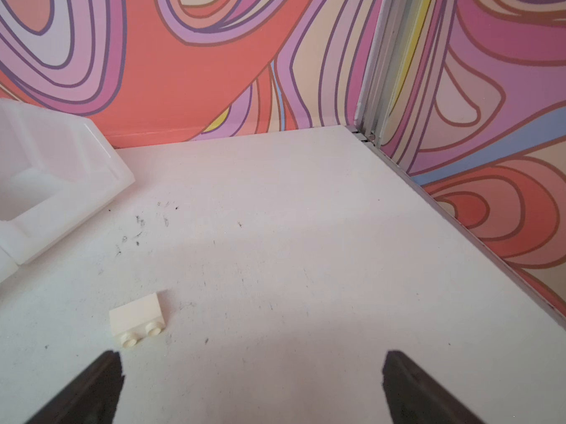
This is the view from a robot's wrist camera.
the depth at the spot at pixel <172, 49>? In cm, please. Number only.
35.6

Depth estimate for the spot at pixel <501, 159>, please. In cm, please. Number only.
32.3

Distance from camera to the spot at pixel <395, 10> minus distance to the spot at pixel <144, 222>: what is it? In cm, please. Number only.
13.9

Which one is closer up, the spot at pixel <356, 74> or the spot at pixel <192, 188>?
spot at pixel <192, 188>

From where this photo was taken, how far away is the spot at pixel <367, 321>? In cm, please. Number only.
21.4

What's the as-the-crow-flies distance from the spot at pixel <192, 188> to the spot at pixel <144, 222>? In cm, please. Number only.
6.9

